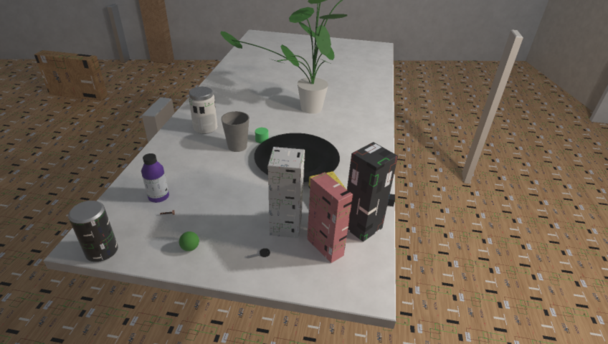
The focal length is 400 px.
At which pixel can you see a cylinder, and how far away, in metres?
(261,135), 1.217 metres

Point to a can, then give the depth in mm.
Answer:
(93, 231), 798 mm

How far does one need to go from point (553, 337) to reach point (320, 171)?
126.0 cm

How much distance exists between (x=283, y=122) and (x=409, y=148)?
1523mm

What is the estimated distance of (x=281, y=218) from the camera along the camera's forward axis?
894 millimetres

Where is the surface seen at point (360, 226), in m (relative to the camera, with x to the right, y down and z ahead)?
(0.127, 0.124, 0.910)

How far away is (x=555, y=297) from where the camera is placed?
1763mm

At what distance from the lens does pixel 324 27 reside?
49.10 inches

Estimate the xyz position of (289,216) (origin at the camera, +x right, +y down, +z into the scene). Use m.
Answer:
(-0.032, 0.097, 0.887)

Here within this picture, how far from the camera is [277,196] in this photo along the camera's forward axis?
0.856 m

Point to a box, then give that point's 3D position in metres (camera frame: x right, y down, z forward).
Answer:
(328, 216), at (0.050, 0.090, 0.812)

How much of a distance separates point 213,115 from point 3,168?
6.040 ft

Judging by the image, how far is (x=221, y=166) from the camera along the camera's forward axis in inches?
44.68

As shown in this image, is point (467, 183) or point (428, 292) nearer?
point (428, 292)

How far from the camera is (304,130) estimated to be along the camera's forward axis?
1.304 metres

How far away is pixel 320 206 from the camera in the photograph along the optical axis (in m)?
0.826

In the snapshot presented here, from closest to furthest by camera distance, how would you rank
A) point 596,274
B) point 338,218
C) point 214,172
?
point 338,218 → point 214,172 → point 596,274

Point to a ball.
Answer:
(188, 241)

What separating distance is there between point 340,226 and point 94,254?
1.671 ft

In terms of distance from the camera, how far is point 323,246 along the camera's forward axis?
0.873 metres

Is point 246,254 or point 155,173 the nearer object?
point 246,254
